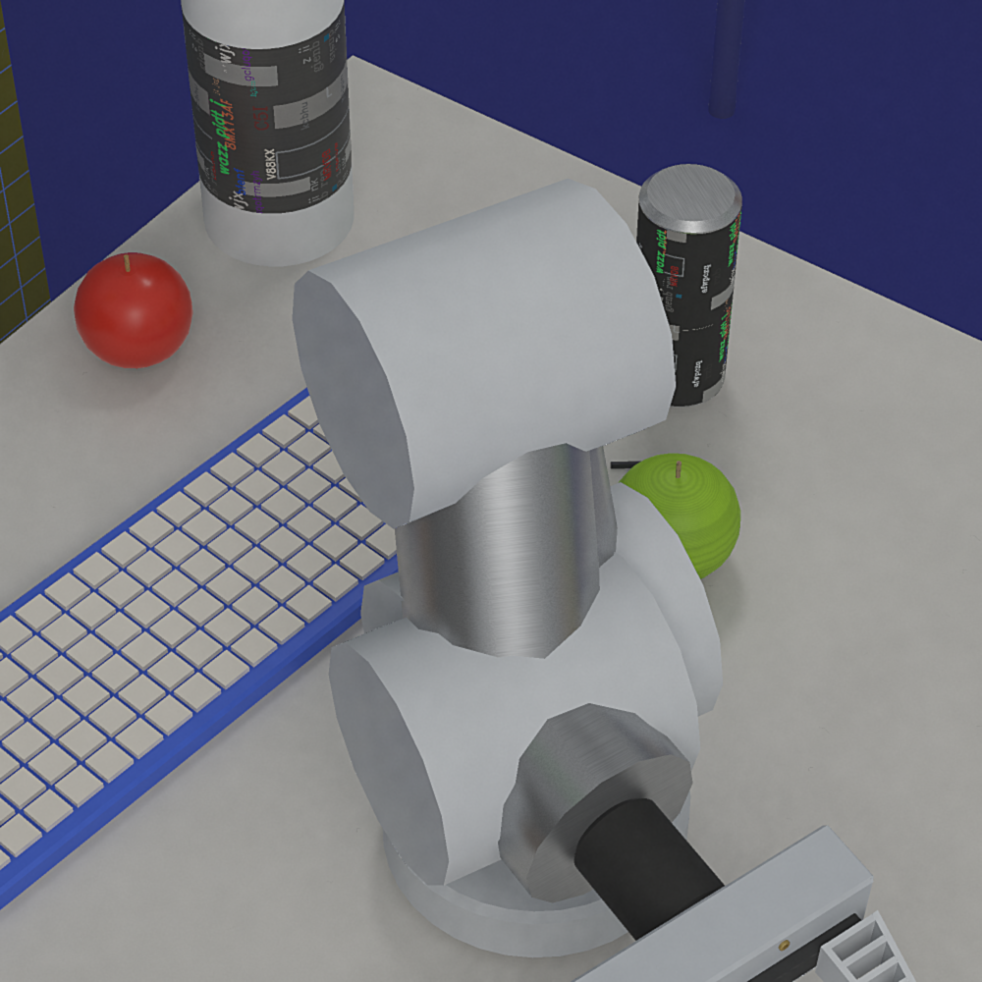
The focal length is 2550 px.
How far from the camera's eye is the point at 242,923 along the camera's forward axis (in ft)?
3.82

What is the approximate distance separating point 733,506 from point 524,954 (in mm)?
261

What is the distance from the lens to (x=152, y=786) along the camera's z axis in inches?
47.83

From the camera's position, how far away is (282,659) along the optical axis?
1253 millimetres

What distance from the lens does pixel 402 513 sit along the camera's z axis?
39.71 inches

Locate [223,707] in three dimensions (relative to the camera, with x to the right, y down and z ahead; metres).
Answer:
(-0.129, 0.105, 1.233)

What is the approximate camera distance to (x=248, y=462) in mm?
1344

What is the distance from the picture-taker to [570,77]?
271.9 cm

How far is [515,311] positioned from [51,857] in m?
0.37

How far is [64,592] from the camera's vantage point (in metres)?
1.28

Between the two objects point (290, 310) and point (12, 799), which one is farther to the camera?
point (290, 310)

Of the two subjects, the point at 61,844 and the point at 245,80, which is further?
the point at 245,80

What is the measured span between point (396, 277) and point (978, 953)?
0.42 m

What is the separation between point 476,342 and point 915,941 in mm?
376

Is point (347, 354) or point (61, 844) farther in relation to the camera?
point (61, 844)

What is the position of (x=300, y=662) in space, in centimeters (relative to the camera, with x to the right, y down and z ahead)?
(-9.4, 8.5, 126.3)

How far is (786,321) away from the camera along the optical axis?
1439 mm
